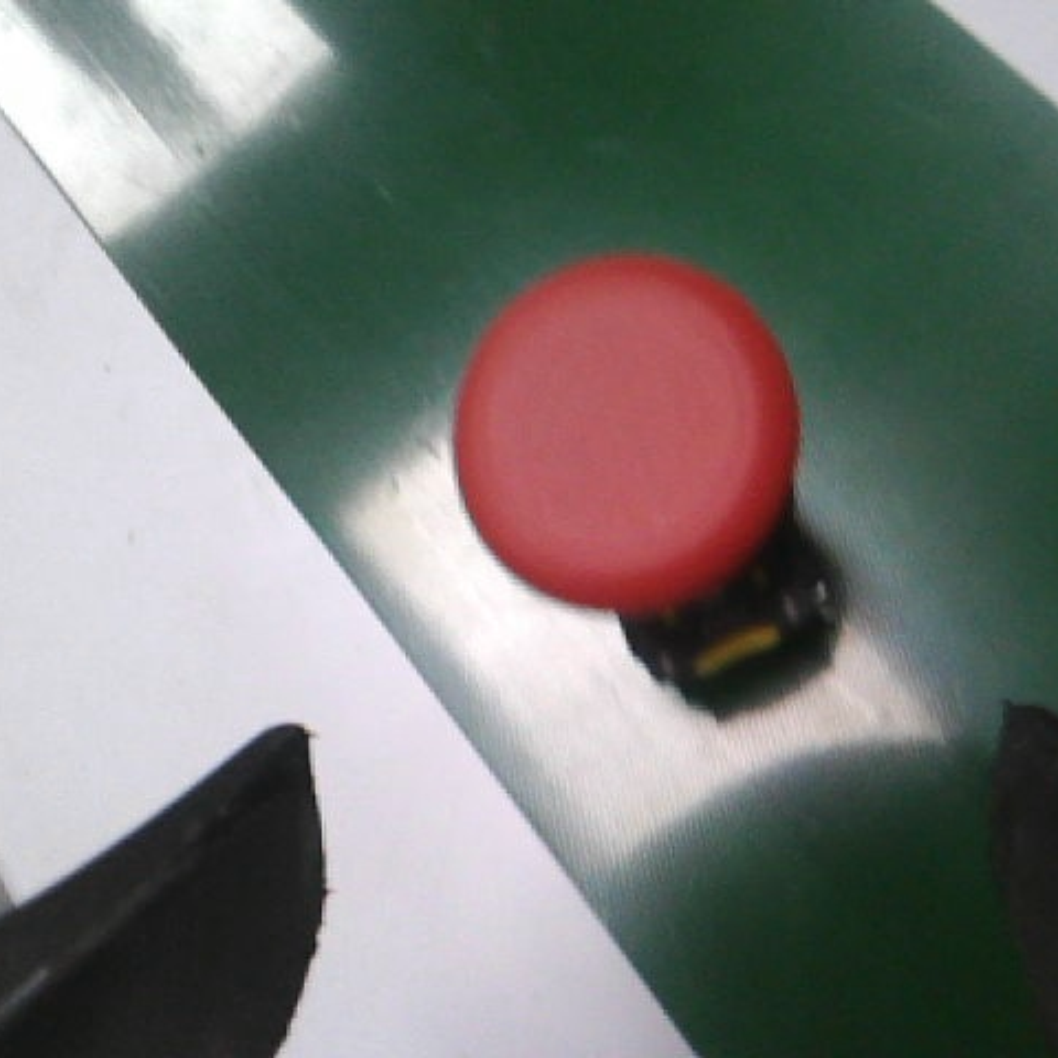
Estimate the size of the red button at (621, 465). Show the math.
Real size: about 3.8 cm
Edge pixels: (598, 606), (656, 256)
Size in pixels = sqrt((656 - 598)^2 + (606 - 256)^2) = 355 px
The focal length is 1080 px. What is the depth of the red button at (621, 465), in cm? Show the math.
Distance from the camera = focal length * real size / size in pixels = 1080 * 3.8 / 355 = 11.6 cm
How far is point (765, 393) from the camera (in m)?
0.11
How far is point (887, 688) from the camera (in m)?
0.18
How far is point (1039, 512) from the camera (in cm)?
17.7
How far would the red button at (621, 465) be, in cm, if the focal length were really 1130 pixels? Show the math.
Distance from the camera = focal length * real size / size in pixels = 1130 * 3.8 / 355 = 12.1 cm
